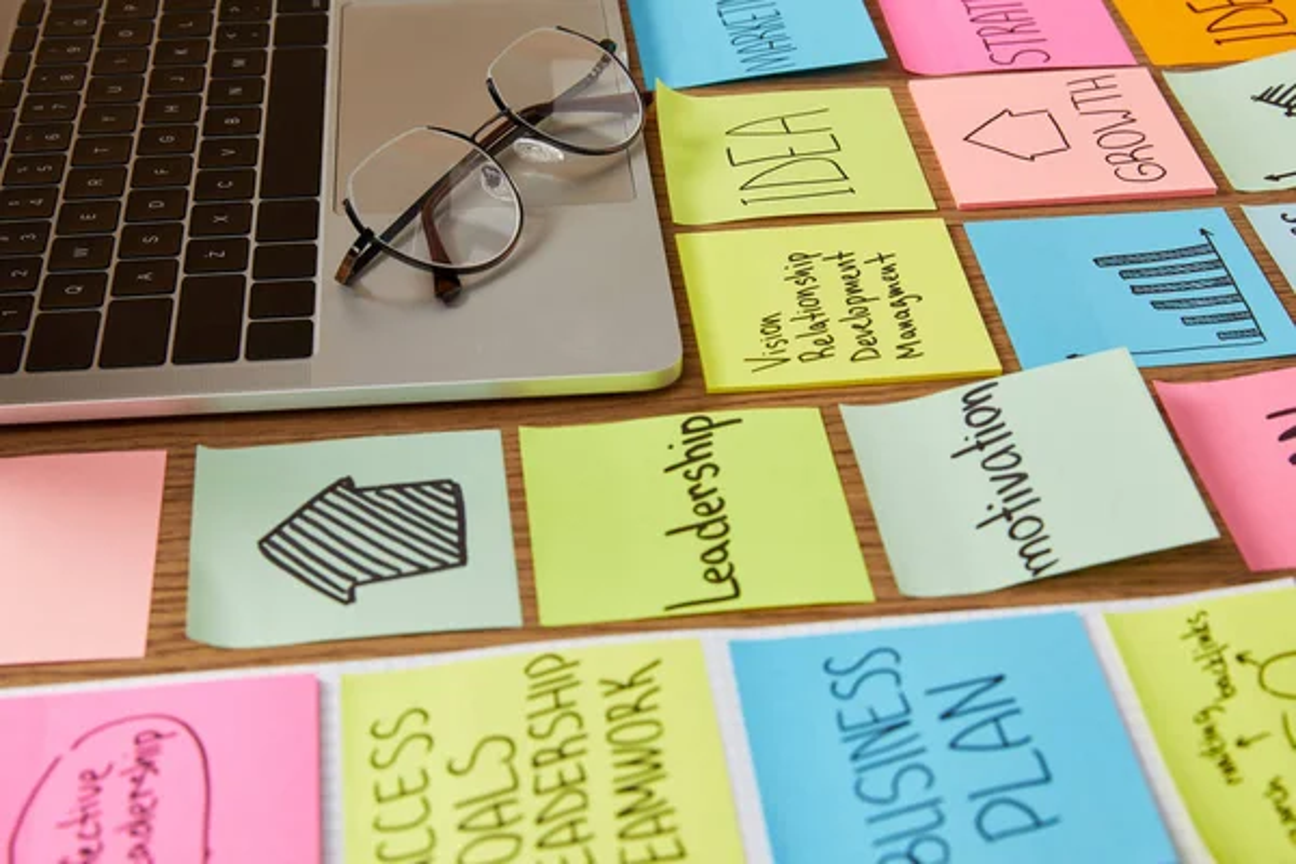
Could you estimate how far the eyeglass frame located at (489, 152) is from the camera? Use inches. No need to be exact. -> Around 20 in
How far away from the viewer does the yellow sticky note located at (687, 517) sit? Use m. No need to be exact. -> Around 0.44 m
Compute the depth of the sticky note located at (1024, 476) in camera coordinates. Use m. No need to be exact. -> Around 0.44 m
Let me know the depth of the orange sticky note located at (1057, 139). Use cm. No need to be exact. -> Around 52 cm
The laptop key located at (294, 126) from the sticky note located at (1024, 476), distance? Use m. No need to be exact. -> Around 0.22 m
